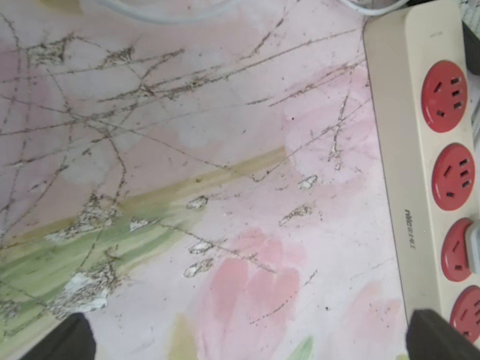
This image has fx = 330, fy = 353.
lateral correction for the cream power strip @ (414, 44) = right
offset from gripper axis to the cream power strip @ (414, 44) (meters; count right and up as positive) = [0.084, 0.053]
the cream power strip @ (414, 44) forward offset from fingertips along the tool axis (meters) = 0.112
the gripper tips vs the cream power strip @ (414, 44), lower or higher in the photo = lower
